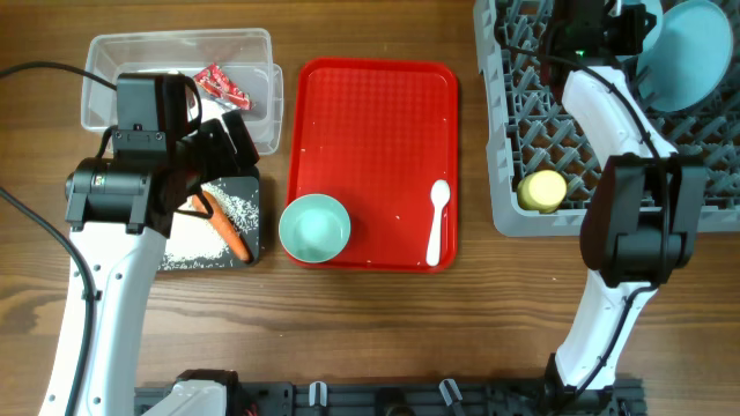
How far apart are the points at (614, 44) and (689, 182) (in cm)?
32.5
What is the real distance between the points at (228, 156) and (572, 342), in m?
0.479
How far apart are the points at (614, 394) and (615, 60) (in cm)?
42.1
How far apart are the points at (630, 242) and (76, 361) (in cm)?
50.1
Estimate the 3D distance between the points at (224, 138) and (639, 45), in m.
0.577
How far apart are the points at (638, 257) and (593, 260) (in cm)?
4.3
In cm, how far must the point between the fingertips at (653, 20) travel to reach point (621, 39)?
10.5
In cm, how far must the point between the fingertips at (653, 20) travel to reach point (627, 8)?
10.6
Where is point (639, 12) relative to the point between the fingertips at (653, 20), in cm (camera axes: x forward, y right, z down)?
-8.4, -6.4, 1.9
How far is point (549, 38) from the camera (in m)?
0.720
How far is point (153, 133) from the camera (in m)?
0.480
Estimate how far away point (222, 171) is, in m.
0.616
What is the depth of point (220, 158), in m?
0.612
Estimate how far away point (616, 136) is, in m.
0.548
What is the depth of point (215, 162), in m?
0.613
